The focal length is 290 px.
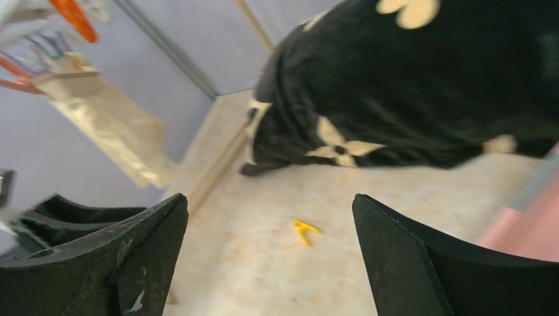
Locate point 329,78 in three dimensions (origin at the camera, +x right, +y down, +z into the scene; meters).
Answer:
(0.073, -0.119, 0.417)

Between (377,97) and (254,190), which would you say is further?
(254,190)

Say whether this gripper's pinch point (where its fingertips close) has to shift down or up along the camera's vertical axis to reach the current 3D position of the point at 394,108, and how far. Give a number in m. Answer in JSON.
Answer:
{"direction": "up", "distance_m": 0.091}

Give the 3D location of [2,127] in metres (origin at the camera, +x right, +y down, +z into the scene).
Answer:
(-0.577, -0.068, 0.588)

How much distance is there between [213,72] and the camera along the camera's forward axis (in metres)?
0.940

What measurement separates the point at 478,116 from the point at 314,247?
30.7 cm

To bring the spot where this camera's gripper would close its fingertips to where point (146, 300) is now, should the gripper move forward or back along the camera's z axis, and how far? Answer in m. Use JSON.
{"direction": "back", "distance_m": 0.049}

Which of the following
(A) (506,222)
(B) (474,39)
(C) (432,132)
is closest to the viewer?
(A) (506,222)

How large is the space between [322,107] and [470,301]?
39.2cm

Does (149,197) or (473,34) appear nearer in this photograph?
(473,34)

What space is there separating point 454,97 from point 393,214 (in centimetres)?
31.2

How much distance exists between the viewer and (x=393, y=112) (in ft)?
1.291

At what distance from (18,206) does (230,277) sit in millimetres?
487

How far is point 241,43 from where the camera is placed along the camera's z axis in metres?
0.799

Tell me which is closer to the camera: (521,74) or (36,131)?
(521,74)

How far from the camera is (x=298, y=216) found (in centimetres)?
53.5

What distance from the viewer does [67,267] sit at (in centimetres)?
6.2

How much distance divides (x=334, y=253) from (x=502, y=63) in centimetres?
33.7

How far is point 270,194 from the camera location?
1.983ft

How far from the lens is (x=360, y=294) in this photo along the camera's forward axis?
404mm

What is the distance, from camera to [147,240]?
10.1cm

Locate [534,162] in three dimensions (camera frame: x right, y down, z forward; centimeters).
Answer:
(34.5, 0.3, 38.1)

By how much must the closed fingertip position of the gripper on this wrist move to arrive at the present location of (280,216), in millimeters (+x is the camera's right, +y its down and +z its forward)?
(5, 91, 408)

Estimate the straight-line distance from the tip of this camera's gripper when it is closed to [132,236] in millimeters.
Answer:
72

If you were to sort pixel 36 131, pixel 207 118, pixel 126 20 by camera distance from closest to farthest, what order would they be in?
1. pixel 36 131
2. pixel 126 20
3. pixel 207 118

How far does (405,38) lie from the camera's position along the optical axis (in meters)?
0.365

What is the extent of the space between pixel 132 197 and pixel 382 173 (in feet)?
2.180
